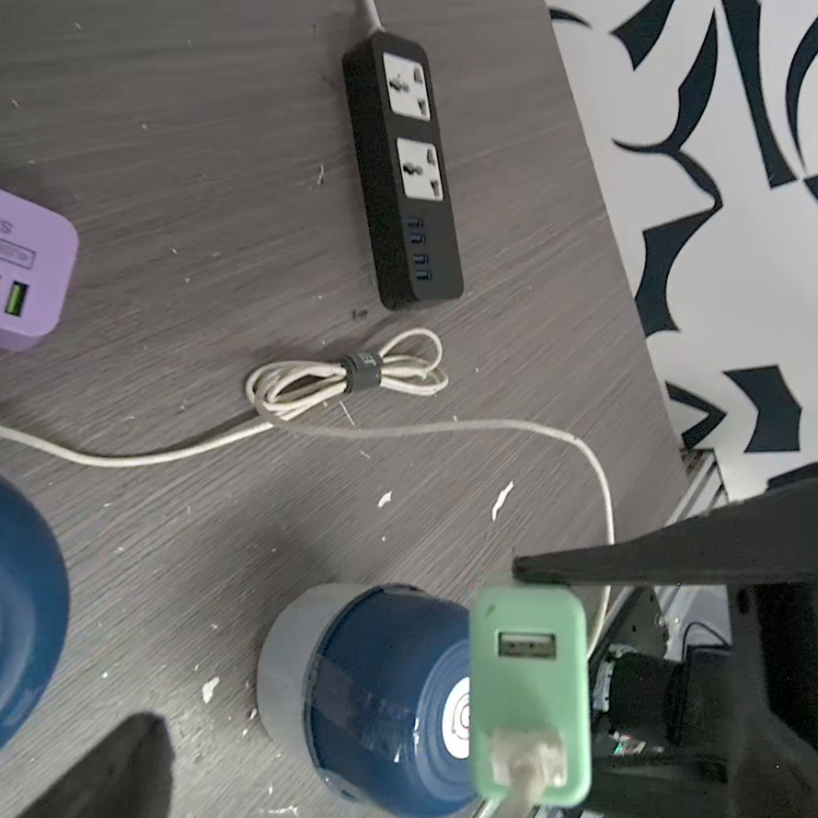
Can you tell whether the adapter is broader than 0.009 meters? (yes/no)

yes

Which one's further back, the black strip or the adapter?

The black strip lies farther out.

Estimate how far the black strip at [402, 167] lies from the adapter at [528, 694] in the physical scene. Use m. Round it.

Looks like 0.32 meters.

